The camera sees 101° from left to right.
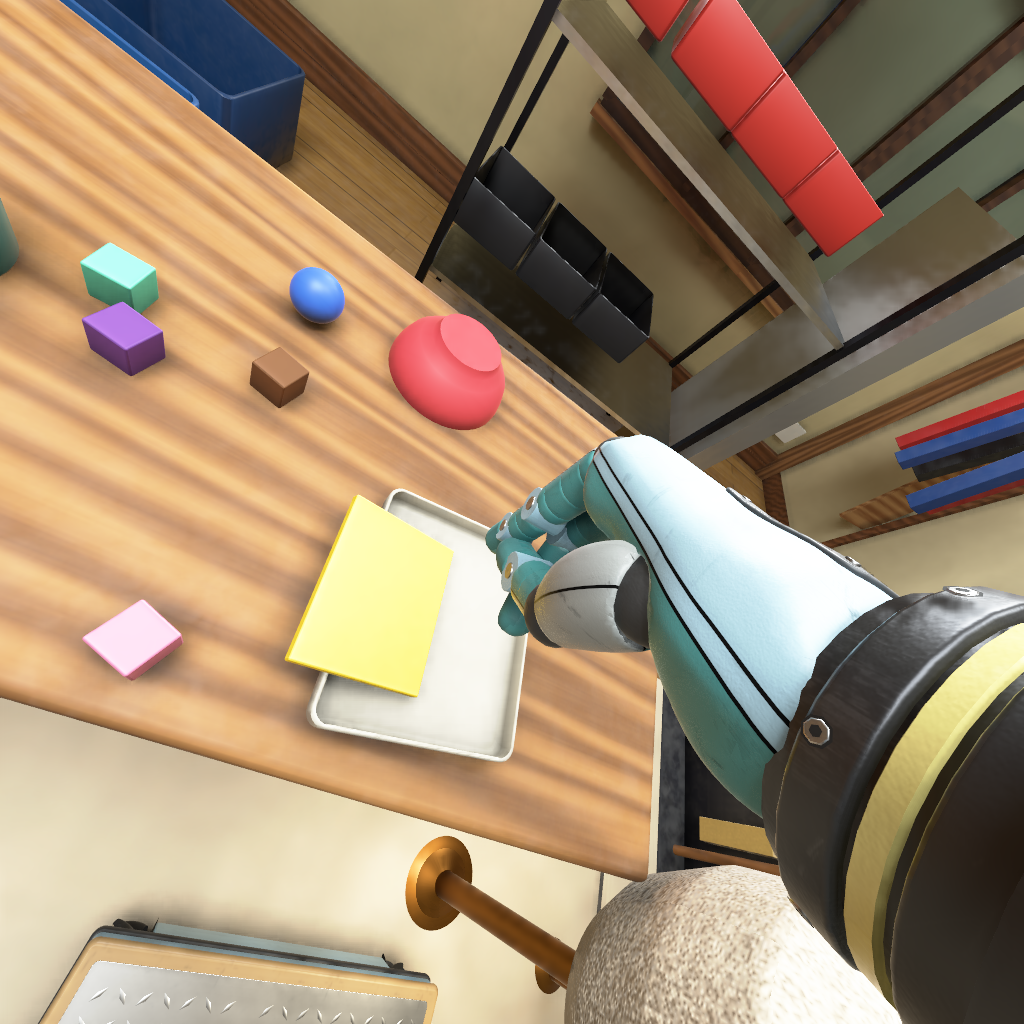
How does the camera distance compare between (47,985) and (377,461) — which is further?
(47,985)

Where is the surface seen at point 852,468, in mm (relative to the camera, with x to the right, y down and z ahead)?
(1964, -251, 2412)

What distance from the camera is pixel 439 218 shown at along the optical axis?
1967mm

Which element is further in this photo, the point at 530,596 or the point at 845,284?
the point at 845,284

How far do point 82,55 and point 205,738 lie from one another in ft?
2.503

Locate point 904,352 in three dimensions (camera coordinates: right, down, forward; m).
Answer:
(0.982, -0.399, 1.047)

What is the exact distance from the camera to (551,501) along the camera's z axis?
163 millimetres

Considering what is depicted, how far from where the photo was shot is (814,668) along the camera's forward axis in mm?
62

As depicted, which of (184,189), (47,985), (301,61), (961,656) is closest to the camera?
(961,656)

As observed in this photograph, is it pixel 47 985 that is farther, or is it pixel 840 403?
pixel 840 403

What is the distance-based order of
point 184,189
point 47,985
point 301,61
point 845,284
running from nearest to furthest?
point 184,189
point 47,985
point 845,284
point 301,61

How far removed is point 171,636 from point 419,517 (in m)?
0.247

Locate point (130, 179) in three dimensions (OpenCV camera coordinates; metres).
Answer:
(-0.416, -0.363, 0.456)

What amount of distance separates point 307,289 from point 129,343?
182 millimetres

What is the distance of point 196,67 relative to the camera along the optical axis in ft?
4.718

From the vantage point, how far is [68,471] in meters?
0.334

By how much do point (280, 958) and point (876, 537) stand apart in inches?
106.99

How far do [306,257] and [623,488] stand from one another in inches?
24.47

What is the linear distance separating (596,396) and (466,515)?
3.333ft

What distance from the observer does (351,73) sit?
177.4cm

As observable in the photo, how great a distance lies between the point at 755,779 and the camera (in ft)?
0.216

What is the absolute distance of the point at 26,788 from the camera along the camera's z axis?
2.226 ft

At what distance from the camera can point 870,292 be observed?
1.188 meters
